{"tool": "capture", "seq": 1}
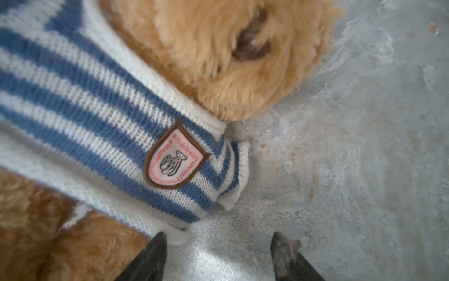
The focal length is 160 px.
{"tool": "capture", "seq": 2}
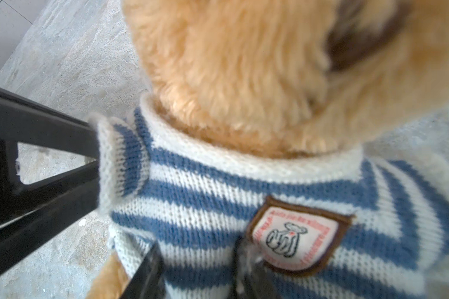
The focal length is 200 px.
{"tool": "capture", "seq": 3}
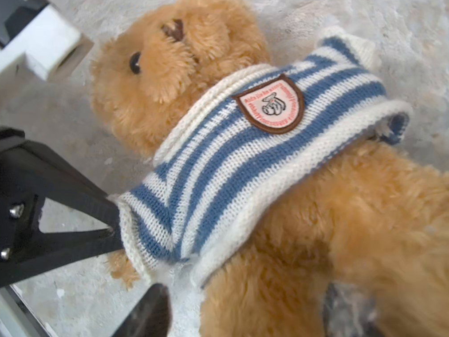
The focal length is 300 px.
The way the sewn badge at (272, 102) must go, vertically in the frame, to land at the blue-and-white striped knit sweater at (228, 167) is down.
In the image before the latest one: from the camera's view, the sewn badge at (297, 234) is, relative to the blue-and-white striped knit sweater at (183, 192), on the right.
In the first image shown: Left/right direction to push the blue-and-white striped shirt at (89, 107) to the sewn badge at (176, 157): right.
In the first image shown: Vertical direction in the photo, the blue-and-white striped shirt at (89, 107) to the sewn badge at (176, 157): down.
